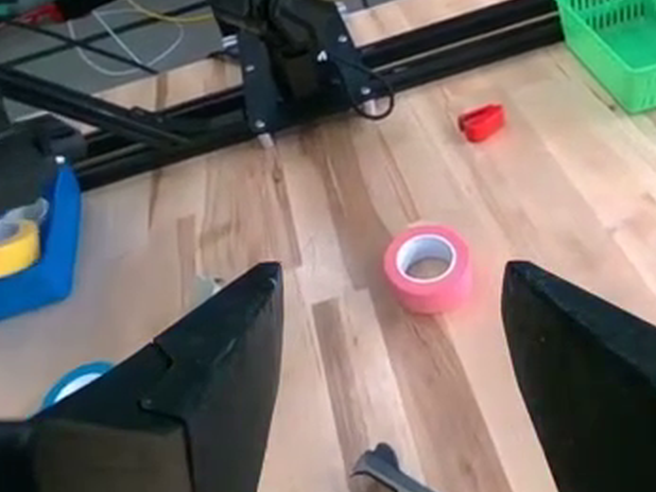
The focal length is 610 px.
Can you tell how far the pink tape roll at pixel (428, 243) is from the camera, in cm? Estimated at 45.1 cm.
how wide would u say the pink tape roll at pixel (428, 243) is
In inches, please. Just about 2.3 in.
